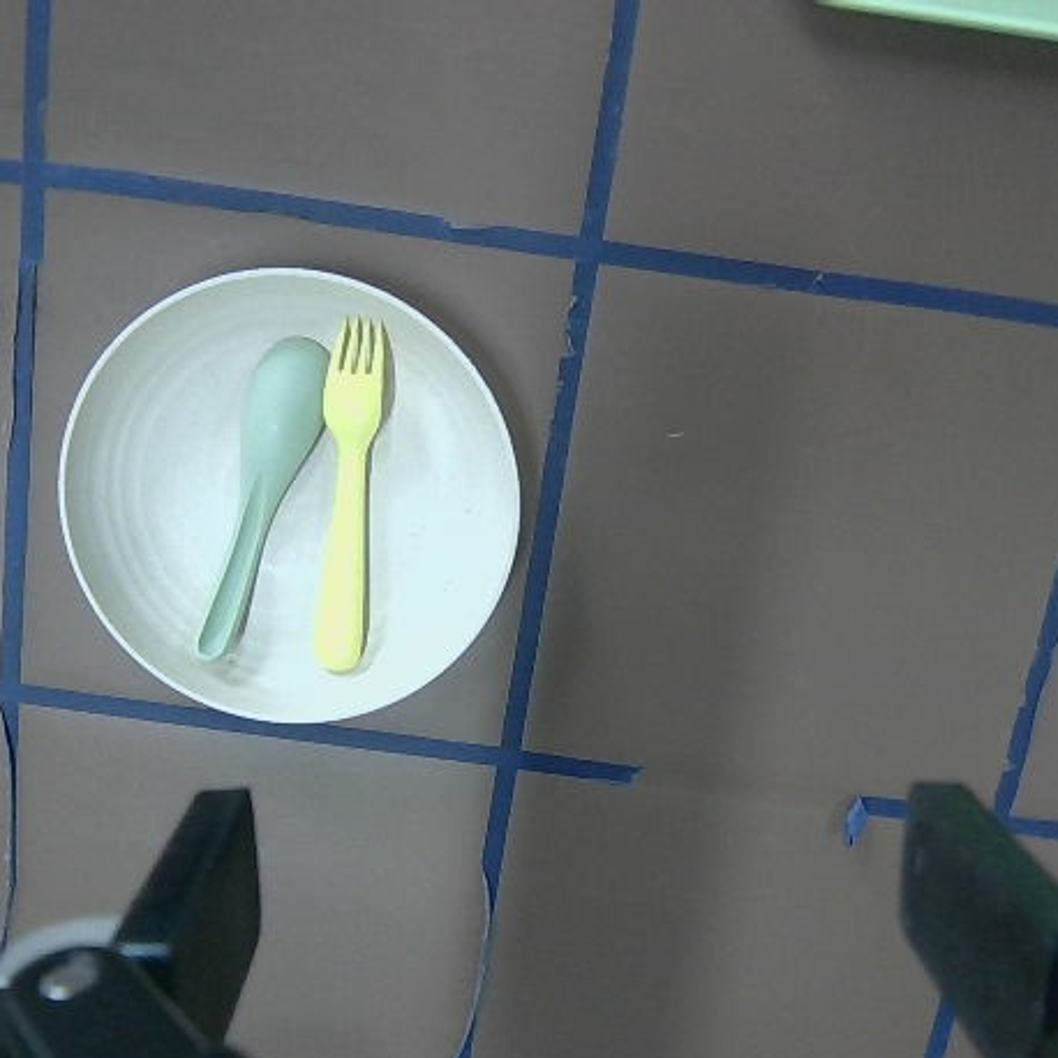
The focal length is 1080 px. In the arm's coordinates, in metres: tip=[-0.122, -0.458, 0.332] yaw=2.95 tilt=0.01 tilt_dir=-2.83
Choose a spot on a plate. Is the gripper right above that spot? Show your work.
Plate: at (148, 456)
Spot straight below the gripper: (534, 487)
Gap right in the image ~ -0.172 m
Gap up in the image ~ 0.019 m
Image right, in the arm's axes = (cos(yaw), sin(yaw)) = (cos(2.95), sin(2.95)) = (-0.982, 0.190)
Image up, in the arm's axes = (-sin(yaw), cos(yaw)) = (-0.190, -0.982)
Move = gap right * image right + gap up * image up = -0.172 * (-0.982, 0.190) + 0.019 * (-0.190, -0.982) = (0.165, -0.051) m
Goal = tip + move = (-0.122, -0.458) + (0.165, -0.051) = (0.043, -0.509) m
Length of the move = sqrt(0.165**2 + (-0.051)**2) = 0.173 m
Lined up (within 0.02 m)? 0.173 >= 0.02, so no
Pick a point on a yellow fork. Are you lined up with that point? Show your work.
Yellow fork: at (359, 356)
Spot straight below the gripper: (534, 487)
Gap right in the image ~ -0.075 m
Gap up in the image ~ 0.060 m
Image right, in the arm's axes = (cos(yaw), sin(yaw)) = (cos(2.95), sin(2.95)) = (-0.982, 0.190)
Image up, in the arm's axes = (-sin(yaw), cos(yaw)) = (-0.190, -0.982)
Move = gap right * image right + gap up * image up = -0.075 * (-0.982, 0.190) + 0.060 * (-0.190, -0.982) = (0.062, -0.073) m
Goal = tip + move = (-0.122, -0.458) + (0.062, -0.073) = (-0.060, -0.531) m
Length of the move = sqrt(0.062**2 + (-0.073)**2) = 0.096 m
Lined up (within 0.02 m)? 0.096 >= 0.02, so no
